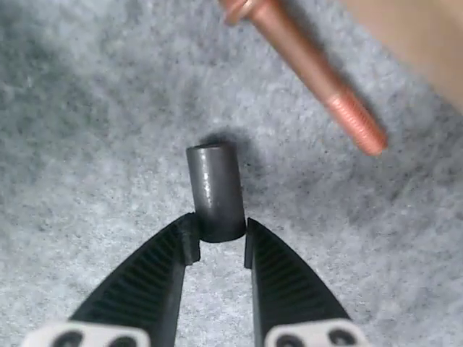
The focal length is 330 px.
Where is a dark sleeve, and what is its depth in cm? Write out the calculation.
Pixel: (215, 191)
Opposite edges: (210, 144), (225, 240)
Size in the image = √((225 - 210)² + (240 - 144)²) = 97 px
Physical size ≈ 3.4 cm
Depth = focal length × physical size / size in the image = 330 × 3.4 / 97 = 11.6 cm
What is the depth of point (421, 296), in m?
0.161
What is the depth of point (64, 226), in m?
0.149
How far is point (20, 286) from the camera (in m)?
0.170
